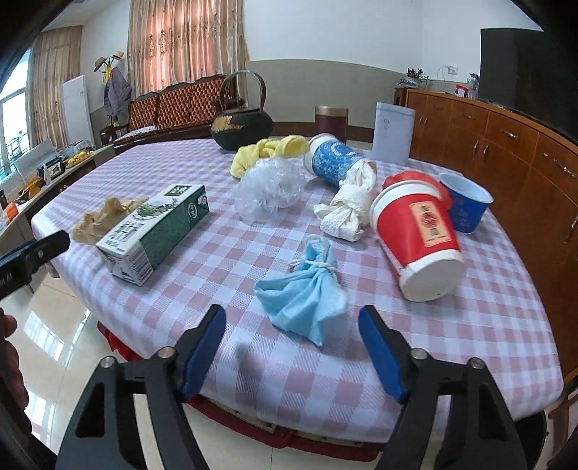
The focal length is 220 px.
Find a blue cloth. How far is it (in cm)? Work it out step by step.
Position in the image: (302, 302)
Opposite edges: (275, 326), (335, 274)
Size in pixels = sqrt((335 - 275)^2 + (326 - 274)^2) = 79 px
Actual size: about 4.9 cm
Depth = focal length * actual size / size in pixels = 220 * 4.9 / 79 = 13.6 cm
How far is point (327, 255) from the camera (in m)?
0.151
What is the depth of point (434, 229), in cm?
13.1
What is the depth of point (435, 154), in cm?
127.1
